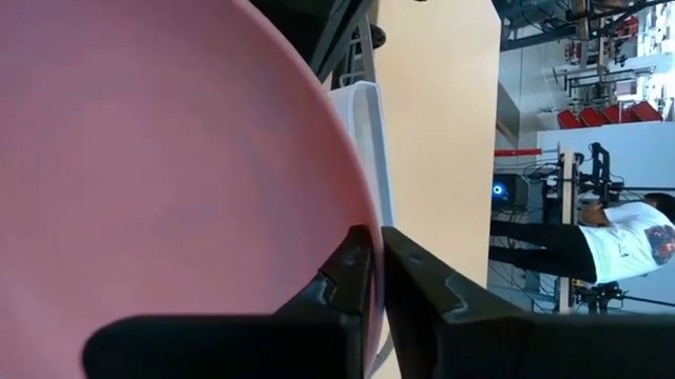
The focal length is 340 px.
- Would the tool's pointing direction hit within 3.3cm of the pink plate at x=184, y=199?
- no
- By how much should the gripper move forward to bring its tips level with the pink plate? Tell me briefly.
- It's 4.0cm.
